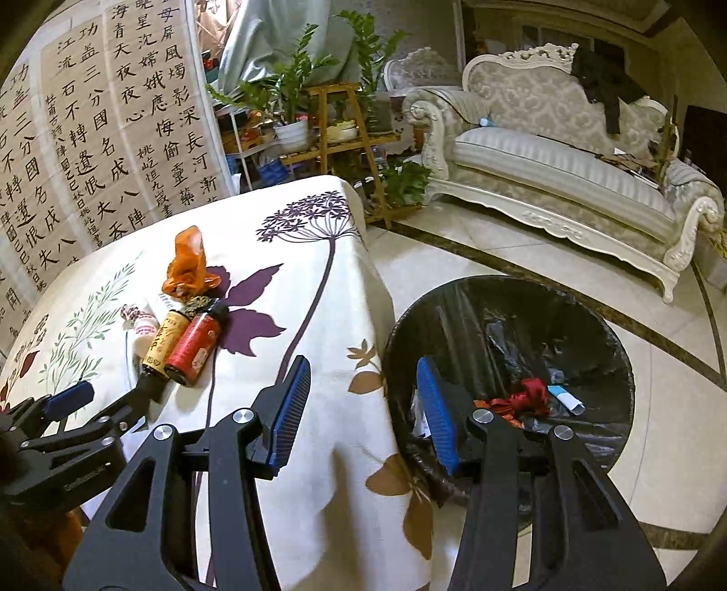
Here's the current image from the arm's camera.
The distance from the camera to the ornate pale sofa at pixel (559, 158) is 96.4 centimetres.
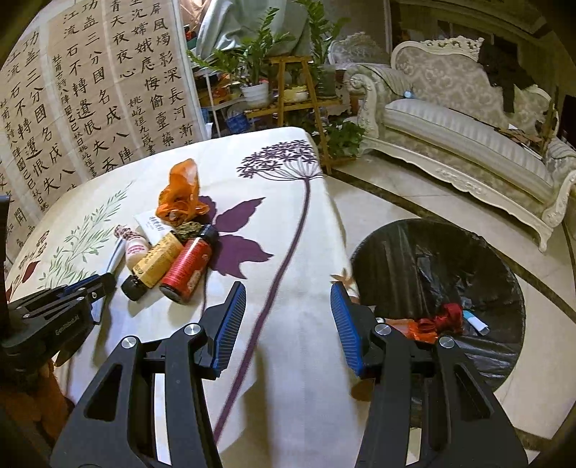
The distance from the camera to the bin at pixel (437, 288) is 26.6 centimetres.
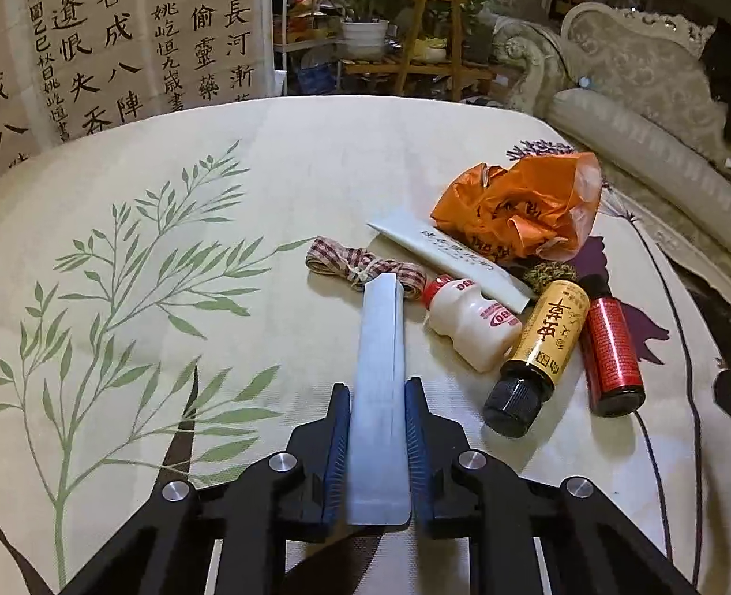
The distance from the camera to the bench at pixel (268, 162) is 23.7 centimetres.
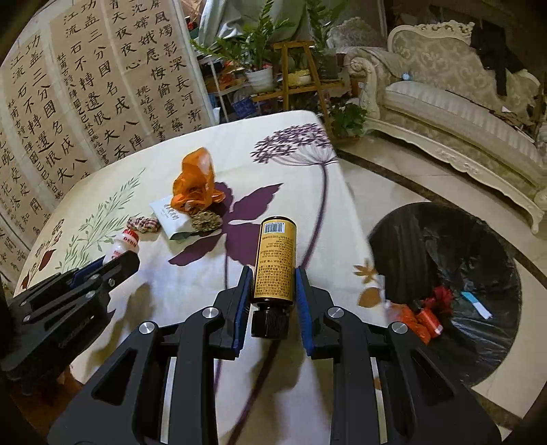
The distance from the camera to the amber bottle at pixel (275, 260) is 11.2 centimetres.
